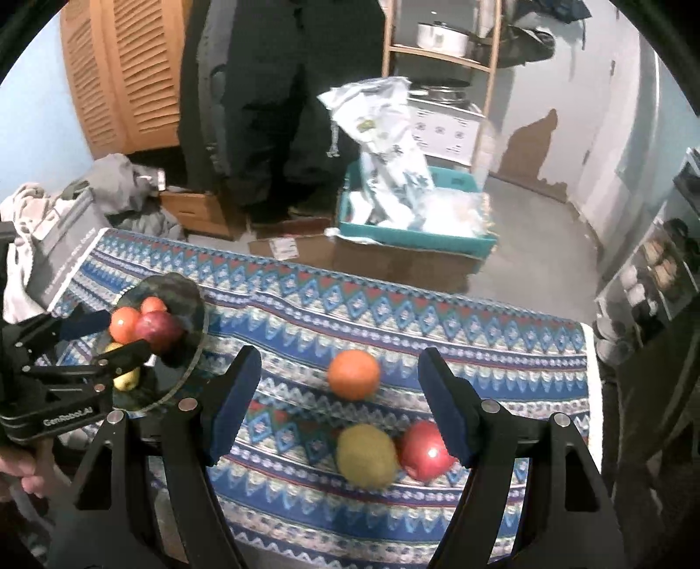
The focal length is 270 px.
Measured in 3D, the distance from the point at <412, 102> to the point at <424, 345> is 59.1cm.
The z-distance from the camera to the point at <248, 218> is 98.0cm.
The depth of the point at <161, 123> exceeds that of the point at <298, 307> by 22.2cm.
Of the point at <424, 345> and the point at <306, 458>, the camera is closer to the point at <306, 458>.
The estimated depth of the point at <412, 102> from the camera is 56.2cm.
